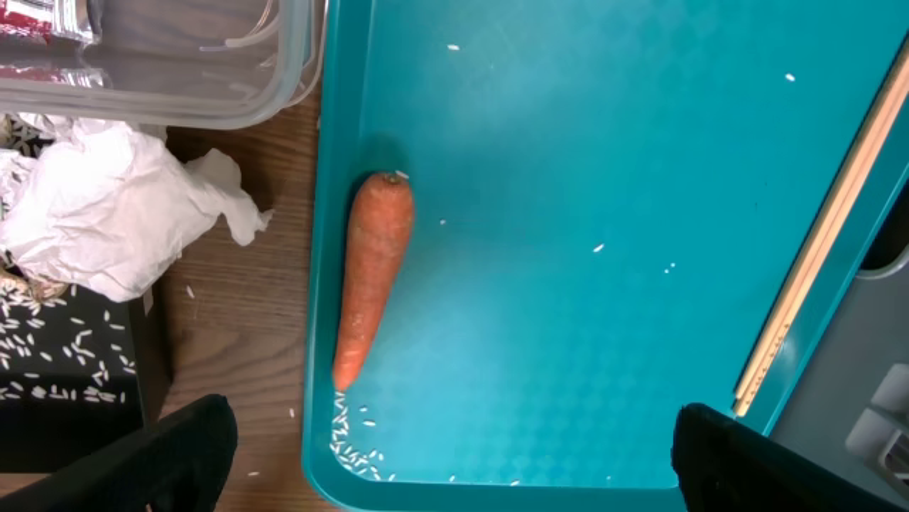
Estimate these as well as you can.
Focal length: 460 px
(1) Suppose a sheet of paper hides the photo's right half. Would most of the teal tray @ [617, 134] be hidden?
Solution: yes
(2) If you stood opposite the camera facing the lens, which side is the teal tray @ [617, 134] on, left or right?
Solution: left
